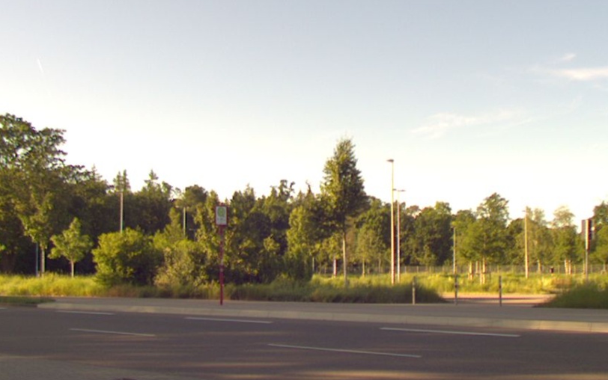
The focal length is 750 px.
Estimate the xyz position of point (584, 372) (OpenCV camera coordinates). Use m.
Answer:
(3.56, 2.27, 9.61)

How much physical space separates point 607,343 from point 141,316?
12.9 m

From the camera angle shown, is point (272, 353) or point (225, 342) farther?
point (225, 342)

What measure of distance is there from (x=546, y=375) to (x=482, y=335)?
5169 millimetres

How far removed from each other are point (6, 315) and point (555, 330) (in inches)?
636

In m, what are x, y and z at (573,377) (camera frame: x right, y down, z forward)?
(3.26, 2.23, 9.16)

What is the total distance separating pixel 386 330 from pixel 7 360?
802 cm

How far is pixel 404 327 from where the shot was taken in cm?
1645

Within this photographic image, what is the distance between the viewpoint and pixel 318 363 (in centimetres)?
1067

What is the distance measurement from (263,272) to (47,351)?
20280 mm

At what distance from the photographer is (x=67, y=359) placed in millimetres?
11598

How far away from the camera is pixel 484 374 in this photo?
940 cm

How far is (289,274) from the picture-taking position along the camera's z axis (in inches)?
1233

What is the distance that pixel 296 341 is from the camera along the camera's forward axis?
1365cm

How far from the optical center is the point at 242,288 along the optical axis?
107 ft

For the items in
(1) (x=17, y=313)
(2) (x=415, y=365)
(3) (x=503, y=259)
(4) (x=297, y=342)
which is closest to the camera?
(2) (x=415, y=365)

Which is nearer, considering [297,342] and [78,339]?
[297,342]

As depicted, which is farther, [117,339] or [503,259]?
[503,259]

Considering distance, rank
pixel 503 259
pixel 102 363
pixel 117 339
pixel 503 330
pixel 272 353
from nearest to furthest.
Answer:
1. pixel 102 363
2. pixel 272 353
3. pixel 117 339
4. pixel 503 330
5. pixel 503 259

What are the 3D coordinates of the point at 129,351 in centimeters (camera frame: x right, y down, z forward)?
(-298, 267, 1240)

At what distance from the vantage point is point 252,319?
63.7 feet

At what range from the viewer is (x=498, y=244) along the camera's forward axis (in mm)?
45210

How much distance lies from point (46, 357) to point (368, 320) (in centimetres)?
829
